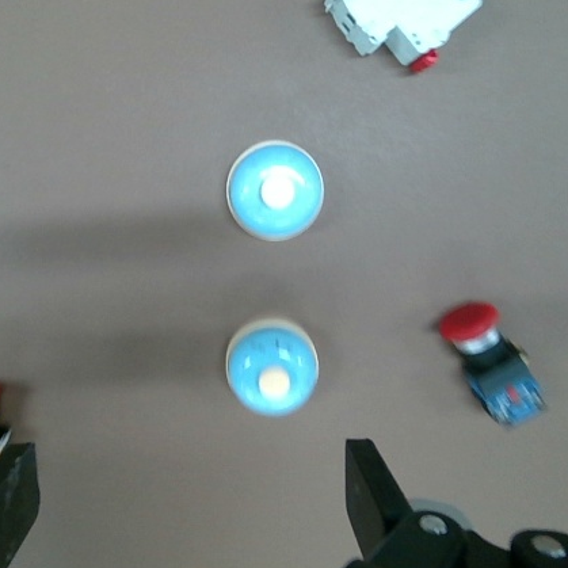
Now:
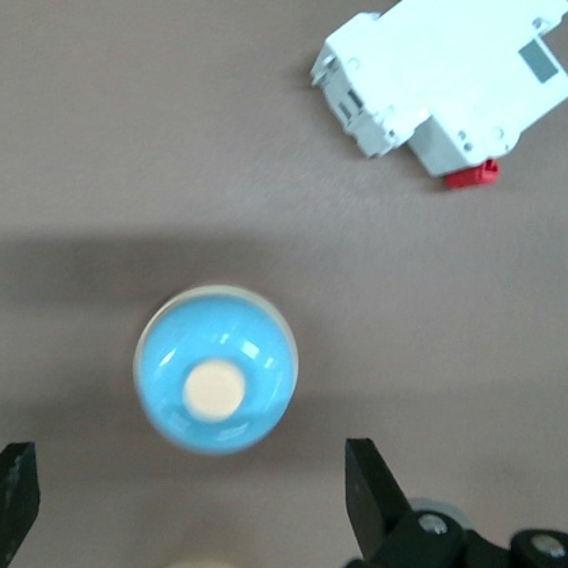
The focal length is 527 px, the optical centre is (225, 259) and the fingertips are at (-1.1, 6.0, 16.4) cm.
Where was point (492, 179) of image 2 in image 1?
[434, 62]
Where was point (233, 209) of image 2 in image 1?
[280, 94]
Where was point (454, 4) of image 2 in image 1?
out of view
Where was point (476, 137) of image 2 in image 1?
[422, 36]
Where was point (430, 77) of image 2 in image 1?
[394, 2]
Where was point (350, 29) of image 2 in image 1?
out of view
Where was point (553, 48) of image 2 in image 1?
out of view
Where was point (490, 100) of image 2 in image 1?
[429, 13]
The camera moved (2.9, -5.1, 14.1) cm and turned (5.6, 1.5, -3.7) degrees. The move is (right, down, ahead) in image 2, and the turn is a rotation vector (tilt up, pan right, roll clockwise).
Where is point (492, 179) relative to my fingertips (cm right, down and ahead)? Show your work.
In image 1: (434, 62)
Lens distortion: small
Without the rotation = (434, 62) rotated by (-5.6, -1.5, 3.7) degrees = (422, 133)
Disparity in x = 422 − 492 = -70 px
Pixels from centre = 422 − 225 = 197 px
Depth = (focal length × move right − pixels from centre × move ahead) / disparity = (527 × 2.9 − 197 × 14.1) / (-70) = (1528.3 − 2777.7) / (-70) = -1249.4 / (-70) = 17.8 cm
Right of the camera = (x − centre x) × depth / focal length = (492 − 225) × 17.8 / 527 = 9.0 cm
Down from the camera = (y − centre y) × depth / focal length = (179 − 259) × 17.8 / 527 = -2.7 cm
Offset = (right, down, depth) − fingertips = (9.0, -2.7, 17.8) − (-1.1, 6.0, 16.4) = (10.1, -8.7, 1.4) cm
Would closing now pinch that exact spot? no
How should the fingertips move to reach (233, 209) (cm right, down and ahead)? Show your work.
In image 1: (280, 94)
Lens distortion: small
Without the rotation = (280, 94) rotated by (-5.6, -1.5, 3.7) degrees = (273, 153)
Disparity in y = 153 − 209 = -56 px
Pixels from centre = 153 − 259 = -106 px
Depth = (focal length × move down − pixels from centre × move ahead) / disparity = (527 × (-5.1) − (-106) × 14.1) / (-56) = (-2687.7 − (-1494.6)) / (-56) = -1193.1 / (-56) = 21.3 cm
Right of the camera = (x − centre x) × depth / focal length = (233 − 225) × 21.3 / 527 = 0.3 cm
Down from the camera = (y − centre y) × depth / focal length = (209 − 259) × 21.3 / 527 = -2.0 cm
Offset = (right, down, depth) − fingertips = (0.3, -2.0, 21.3) − (-1.1, 6.0, 16.4) = (1.4, -8.0, 4.9) cm
Would closing now pinch that exact spot? no
